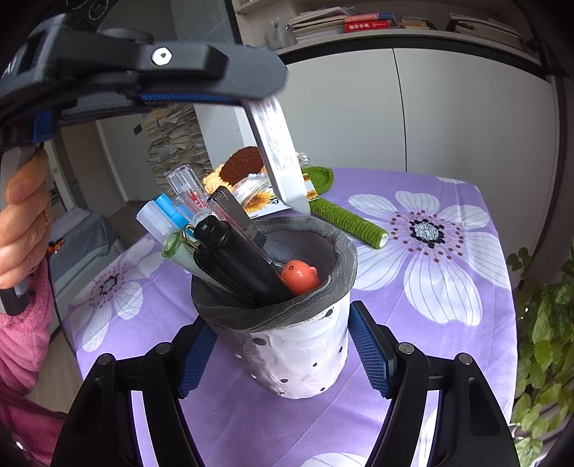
Figure out the depth difference between the spot at (x=193, y=318) and the closer purple flowered tablecloth at pixel (x=450, y=339)
A. 4.6 centimeters
B. 7.6 centimeters

B. 7.6 centimeters

From the camera's point of view, is the pen holder at pixel (x=287, y=338) or the spot at (x=329, y=58) farther away?
A. the pen holder at pixel (x=287, y=338)
B. the spot at (x=329, y=58)

B. the spot at (x=329, y=58)

How far is the purple flowered tablecloth at pixel (x=450, y=339) away from the pen holder at pixel (x=287, y=338)?
A. 14.0 centimeters
B. 8.7 centimeters
C. 5.4 centimeters

A. 14.0 centimeters

At what distance from the camera does the spot at (x=139, y=278) appear?
A. 11.7 centimeters
B. 27.5 centimeters
C. 17.9 centimeters

B. 27.5 centimeters

Figure out the depth difference between the spot at (x=439, y=146) and the closer spot at (x=215, y=400)
A. 32.6 centimeters
B. 15.2 centimeters

A. 32.6 centimeters

What depth does the camera see the spot at (x=333, y=180) at?
A. 37.7 centimeters
B. 69.3 centimeters

A. 37.7 centimeters

How far does the camera sit from the spot at (x=438, y=174)?
A. 24.7 centimeters
B. 12.2 centimeters
C. 50.2 centimeters

C. 50.2 centimeters

